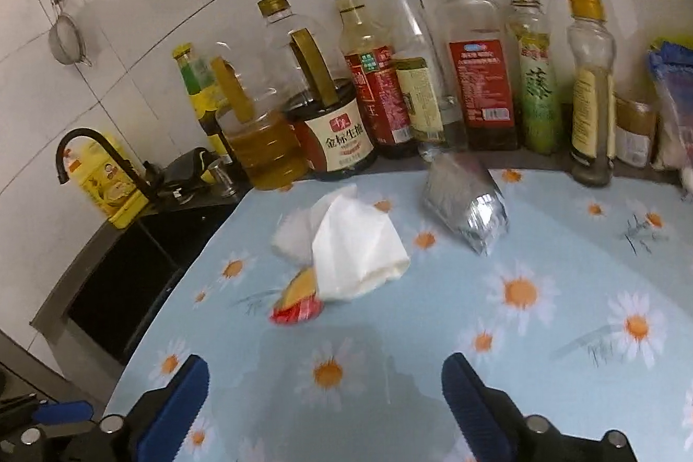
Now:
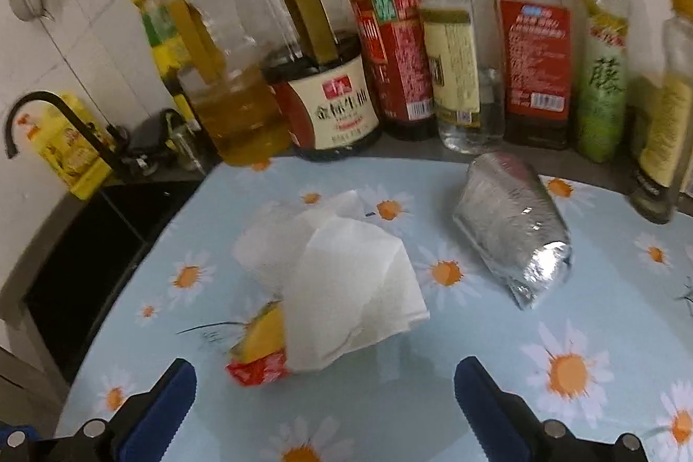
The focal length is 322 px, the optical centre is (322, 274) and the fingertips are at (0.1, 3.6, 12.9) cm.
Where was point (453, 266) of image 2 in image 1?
[429, 236]
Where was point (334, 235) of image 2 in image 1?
[342, 210]
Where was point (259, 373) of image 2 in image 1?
[295, 314]
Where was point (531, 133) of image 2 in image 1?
[489, 140]
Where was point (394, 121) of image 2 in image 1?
[385, 146]
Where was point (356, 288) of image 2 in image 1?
[360, 244]
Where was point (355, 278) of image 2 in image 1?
[359, 237]
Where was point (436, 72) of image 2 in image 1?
[409, 105]
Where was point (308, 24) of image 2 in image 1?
[315, 76]
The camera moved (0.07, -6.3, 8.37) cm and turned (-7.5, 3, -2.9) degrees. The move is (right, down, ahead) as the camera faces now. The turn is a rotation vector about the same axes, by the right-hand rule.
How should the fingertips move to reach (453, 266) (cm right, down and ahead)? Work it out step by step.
Match in image 1: (429, 236)
Lens distortion: small
Without the rotation = (429, 236) rotated by (7.5, -3, 2.9) degrees = (416, 198)
Disparity in y = 198 - 266 = -68 px
Pixels from centre = 198 - 274 = -76 px
Depth = (focal length · move down - pixels from centre · move ahead) / disparity = (322 · (-6.3) - (-76) · 8.37) / (-68) = (-2028.6 - (-636.12)) / (-68) = -1392.48 / (-68) = 20.5 cm
Right of the camera ≈ 8.8 cm
Down from the camera ≈ -0.5 cm
From the fingertips = (right, down, depth) - fingertips = (8.8, -0.5, 20.5) - (0.1, 3.6, 12.9) = (8.7, -4.1, 7.6) cm
Between the fingers? no
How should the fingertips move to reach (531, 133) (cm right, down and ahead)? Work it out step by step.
Match in image 1: (489, 140)
Lens distortion: too large to triangulate
Estimated depth ≈ 22.6 cm
Right of the camera ≈ 19.0 cm
Down from the camera ≈ -12.9 cm
From the fingertips = (right, down, depth) - fingertips = (19.0, -12.9, 22.6) - (0.1, 3.6, 12.9) = (18.9, -16.5, 9.7) cm
Between the fingers? no
